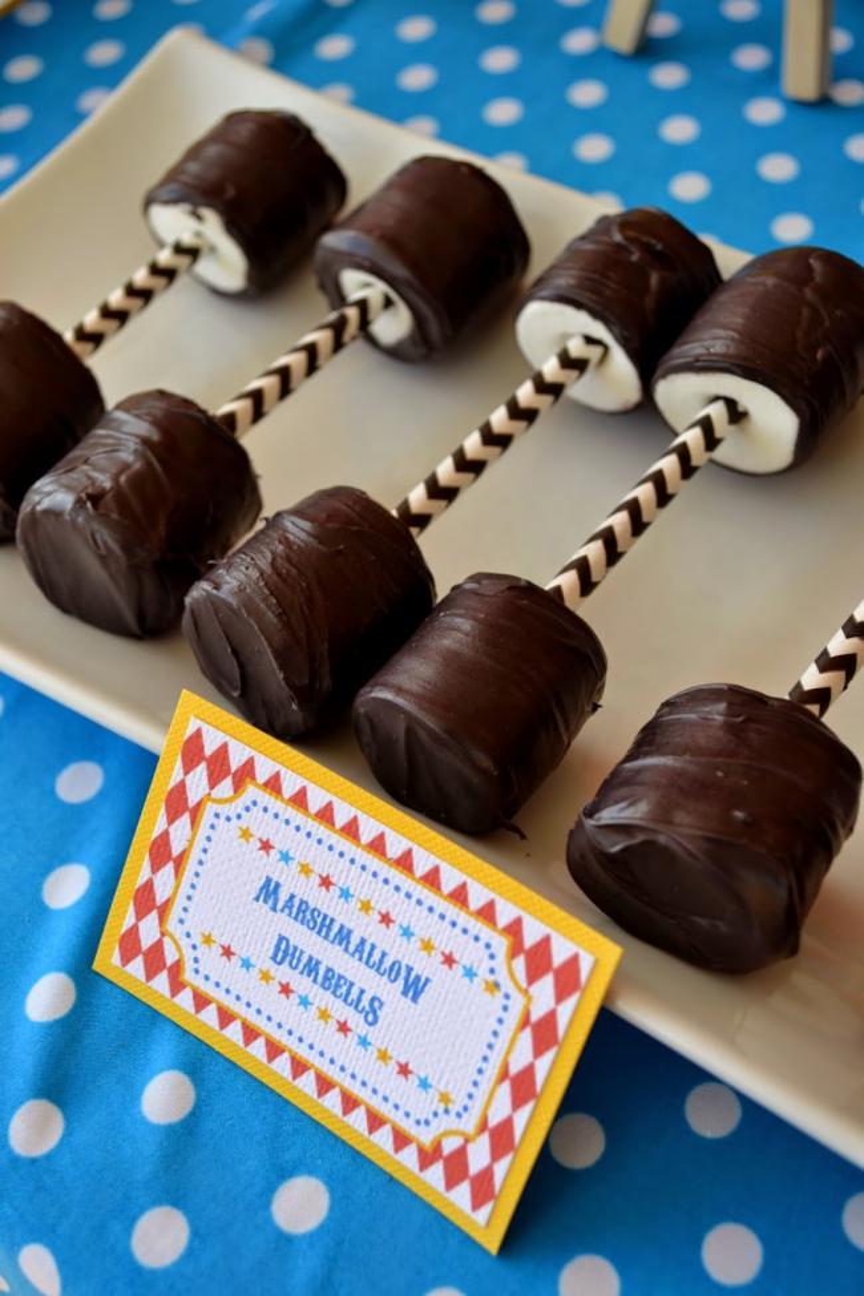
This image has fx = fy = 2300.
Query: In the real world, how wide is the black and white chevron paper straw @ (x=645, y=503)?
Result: 0.6 centimetres
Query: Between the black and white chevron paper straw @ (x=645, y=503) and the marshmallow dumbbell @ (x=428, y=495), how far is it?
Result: 4.1 centimetres
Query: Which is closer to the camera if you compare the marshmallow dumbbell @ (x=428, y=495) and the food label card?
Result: The food label card
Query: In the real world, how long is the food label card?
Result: 8.5 centimetres
